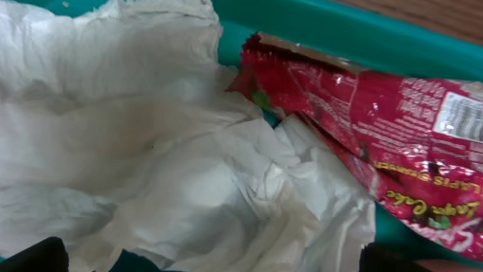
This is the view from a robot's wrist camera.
Operator: Given the gripper's current pointing direction, how far ahead of the fingertips is the teal tray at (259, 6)? (in cm) Reply in plain English.
Robot: Depth-wise, along the approach, the teal tray lies in front of the fingers by 6.4cm.
Operator: Figure out whether the teal tray lies left or right of the hand. Reply in plain English.
Robot: Relative to my fingers, the teal tray is on my right.
